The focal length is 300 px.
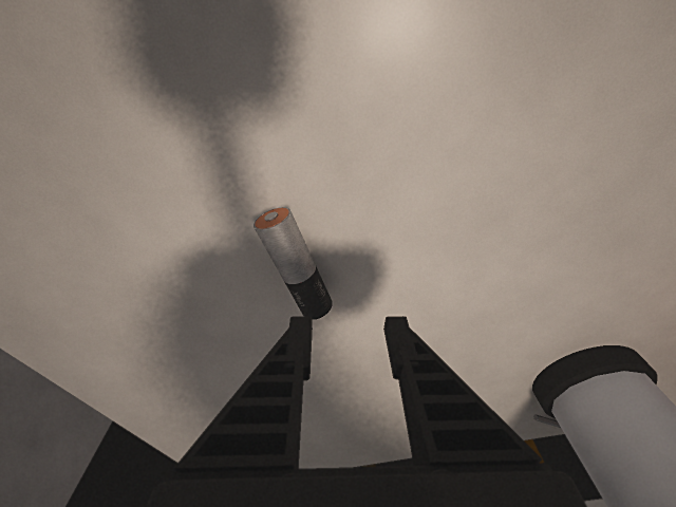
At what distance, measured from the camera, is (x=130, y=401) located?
27.6cm

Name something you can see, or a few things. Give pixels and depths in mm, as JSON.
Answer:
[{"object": "battery", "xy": [294, 261], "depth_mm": 163}]

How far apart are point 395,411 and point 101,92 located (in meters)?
0.325

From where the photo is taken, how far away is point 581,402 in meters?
0.237

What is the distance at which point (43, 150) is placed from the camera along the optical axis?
5.71 inches

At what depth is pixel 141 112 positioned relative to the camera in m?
0.137

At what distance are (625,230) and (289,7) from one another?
21.8cm

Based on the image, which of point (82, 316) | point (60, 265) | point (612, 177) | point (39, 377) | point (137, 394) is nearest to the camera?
point (612, 177)

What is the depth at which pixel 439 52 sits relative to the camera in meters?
0.127

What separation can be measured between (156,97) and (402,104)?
10.9 centimetres

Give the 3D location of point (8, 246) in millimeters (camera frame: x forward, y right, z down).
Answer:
(176, -190, -4)

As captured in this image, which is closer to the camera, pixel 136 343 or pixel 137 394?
pixel 136 343

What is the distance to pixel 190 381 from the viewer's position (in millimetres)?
261

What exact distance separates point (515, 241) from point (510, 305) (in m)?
0.058

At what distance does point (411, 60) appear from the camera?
0.421ft

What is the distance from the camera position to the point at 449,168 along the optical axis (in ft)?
0.514

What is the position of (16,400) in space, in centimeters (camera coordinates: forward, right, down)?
(43.8, -46.4, 21.2)

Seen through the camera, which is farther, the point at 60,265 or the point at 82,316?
the point at 82,316
